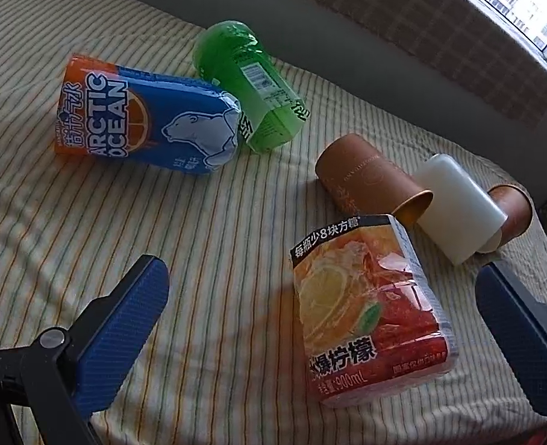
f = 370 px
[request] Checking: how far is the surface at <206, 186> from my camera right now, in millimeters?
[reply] 267 mm
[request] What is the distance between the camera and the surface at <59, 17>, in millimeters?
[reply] 286 mm
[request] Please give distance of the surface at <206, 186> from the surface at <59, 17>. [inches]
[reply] 9.4 in
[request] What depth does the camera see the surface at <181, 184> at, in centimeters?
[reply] 25.8 cm
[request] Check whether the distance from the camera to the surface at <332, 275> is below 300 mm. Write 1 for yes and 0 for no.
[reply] 1
